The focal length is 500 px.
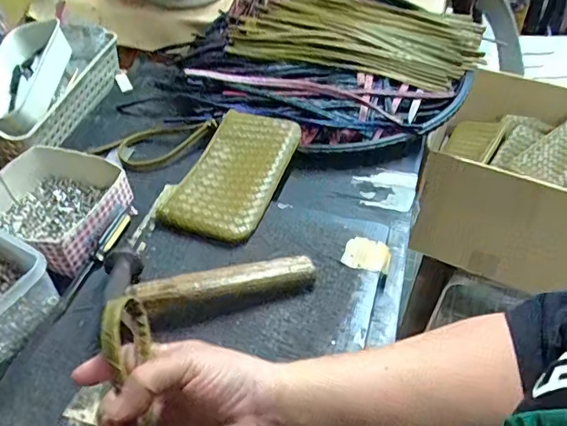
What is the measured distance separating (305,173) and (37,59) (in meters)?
0.44

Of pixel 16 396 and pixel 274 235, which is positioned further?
pixel 274 235

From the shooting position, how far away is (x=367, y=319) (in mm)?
477

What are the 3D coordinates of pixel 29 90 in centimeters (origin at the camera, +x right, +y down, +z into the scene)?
(-36.5, -17.5, 72.2)

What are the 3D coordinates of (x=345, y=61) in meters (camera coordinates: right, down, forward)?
(0.092, -0.227, 0.754)

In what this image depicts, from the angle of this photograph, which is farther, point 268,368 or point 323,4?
point 323,4

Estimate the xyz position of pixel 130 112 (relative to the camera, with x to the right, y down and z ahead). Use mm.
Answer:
(-234, -153, 769)

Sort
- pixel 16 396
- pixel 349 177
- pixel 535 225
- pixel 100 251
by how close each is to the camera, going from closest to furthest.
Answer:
pixel 16 396
pixel 100 251
pixel 349 177
pixel 535 225

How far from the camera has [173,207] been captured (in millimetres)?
568

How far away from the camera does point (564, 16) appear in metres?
1.70

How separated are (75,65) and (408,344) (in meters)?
0.65

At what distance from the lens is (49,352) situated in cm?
46.7

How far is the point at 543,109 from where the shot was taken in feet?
3.15

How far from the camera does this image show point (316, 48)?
77.7cm

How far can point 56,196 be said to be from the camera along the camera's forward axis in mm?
621

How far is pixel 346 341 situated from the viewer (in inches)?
18.20

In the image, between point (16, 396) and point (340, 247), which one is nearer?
point (16, 396)

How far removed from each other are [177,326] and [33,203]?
11.04 inches

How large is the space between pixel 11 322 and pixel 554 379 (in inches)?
18.94

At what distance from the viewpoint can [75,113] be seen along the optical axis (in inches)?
29.29

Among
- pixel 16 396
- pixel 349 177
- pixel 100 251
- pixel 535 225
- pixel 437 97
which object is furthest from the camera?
pixel 535 225

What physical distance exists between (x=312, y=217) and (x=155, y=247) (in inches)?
7.02
